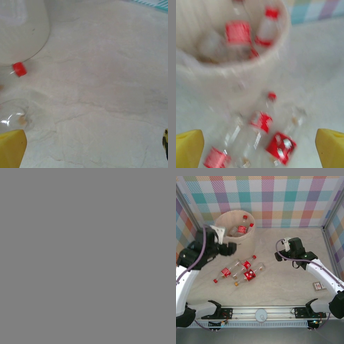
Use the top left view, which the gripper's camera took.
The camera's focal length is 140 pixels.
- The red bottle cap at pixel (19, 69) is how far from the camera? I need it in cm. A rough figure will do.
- approx. 29 centimeters
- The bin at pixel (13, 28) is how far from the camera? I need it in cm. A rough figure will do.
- approx. 25 centimeters
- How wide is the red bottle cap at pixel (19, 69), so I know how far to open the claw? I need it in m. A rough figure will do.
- approx. 0.02 meters
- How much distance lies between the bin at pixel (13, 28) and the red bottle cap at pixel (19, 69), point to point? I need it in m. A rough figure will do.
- approx. 0.08 meters
